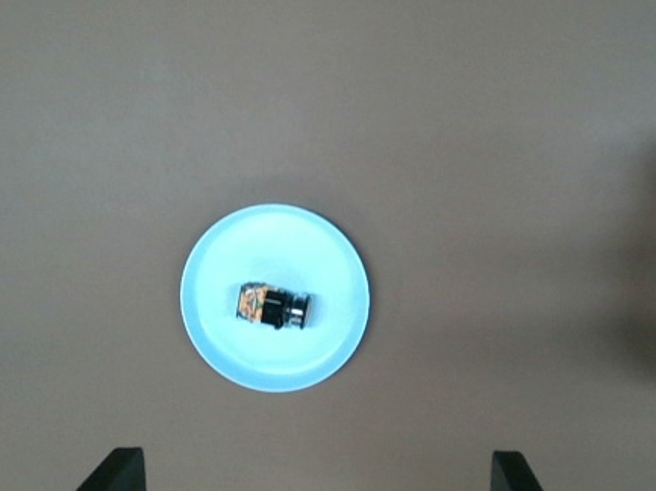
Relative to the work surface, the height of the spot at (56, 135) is 0.0 cm.
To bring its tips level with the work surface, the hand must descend 42.6 cm.
